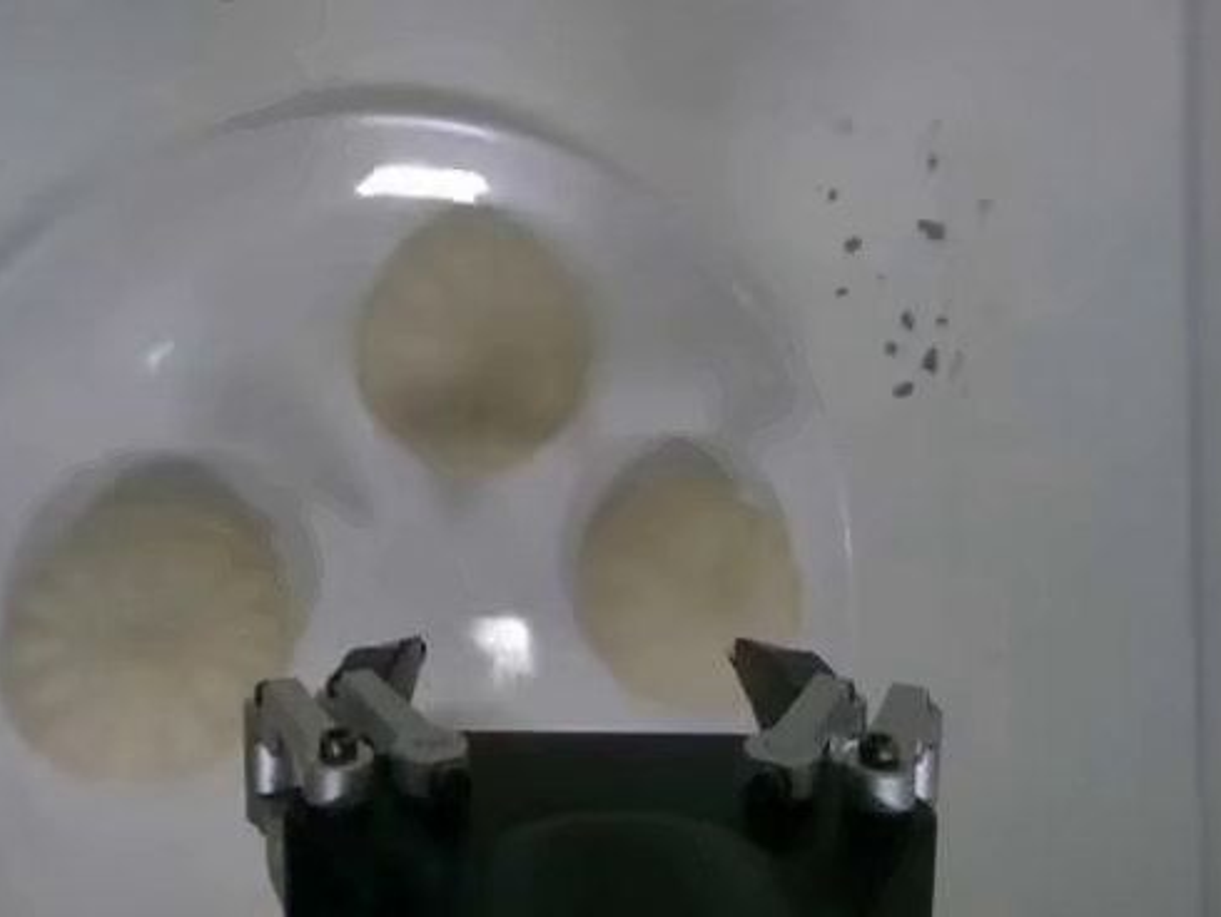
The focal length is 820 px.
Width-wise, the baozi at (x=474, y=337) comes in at 8 cm.
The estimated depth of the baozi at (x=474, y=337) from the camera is 28 cm.
